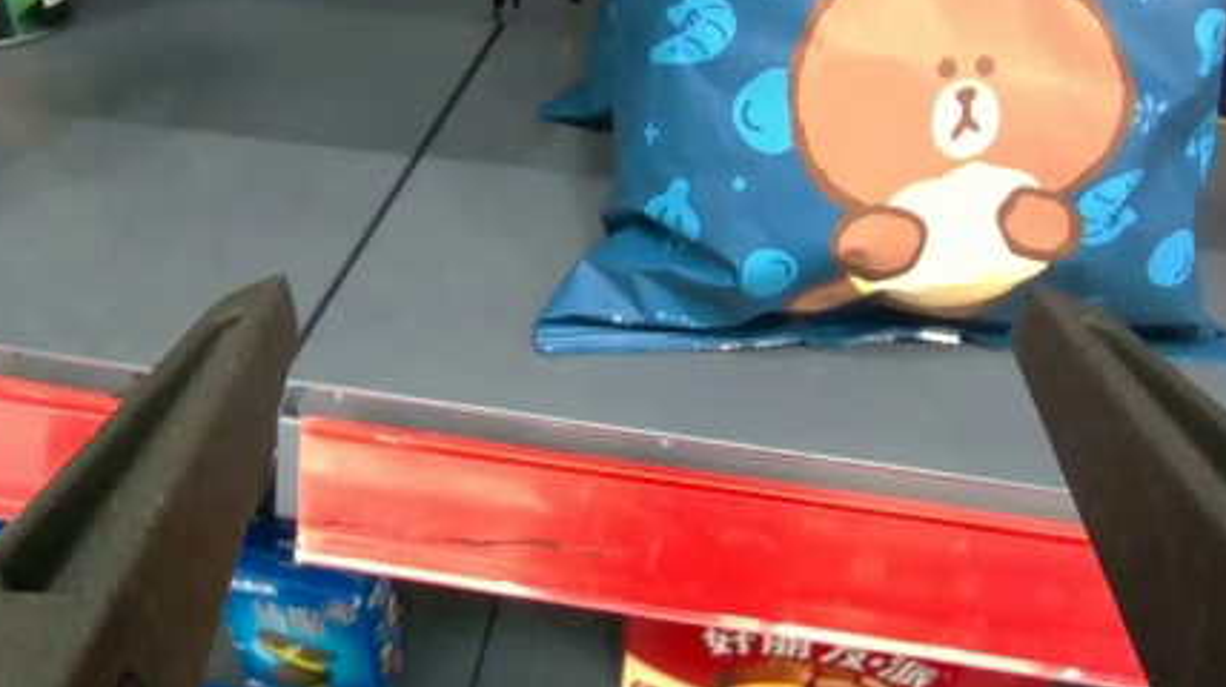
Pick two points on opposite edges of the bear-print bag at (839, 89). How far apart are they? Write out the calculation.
Actual size ≈ 20.0 cm
Edges: (578, 88), (1217, 91)
Apparent size = √((1217 − 578)² + (91 − 88)²) = 639 px
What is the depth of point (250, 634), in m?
0.522
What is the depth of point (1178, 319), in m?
0.250
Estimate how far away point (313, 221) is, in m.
0.293
